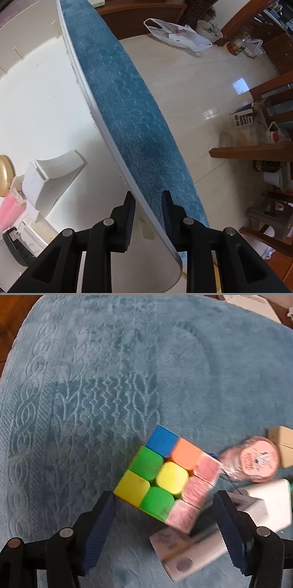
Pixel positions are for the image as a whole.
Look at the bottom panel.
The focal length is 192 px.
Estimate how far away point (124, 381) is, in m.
0.179
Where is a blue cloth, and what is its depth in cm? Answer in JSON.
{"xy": [106, 386], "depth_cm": 17.4}
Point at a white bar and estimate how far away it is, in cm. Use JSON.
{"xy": [190, 555], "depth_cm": 11.1}
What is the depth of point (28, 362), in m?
0.161
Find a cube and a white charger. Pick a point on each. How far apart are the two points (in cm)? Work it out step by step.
Cube: at (167, 475), depth ~ 11.8 cm
White charger: at (265, 508), depth ~ 12.8 cm
Offset across the image ~ 8.3 cm
Depth offset = 12.8 - 11.8 = 1.0 cm
Straight-line distance = sqrt(offset across the image**2 + depth offset**2) = sqrt(8.3**2 + 1.0**2) = 8.4 cm
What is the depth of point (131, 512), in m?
0.158
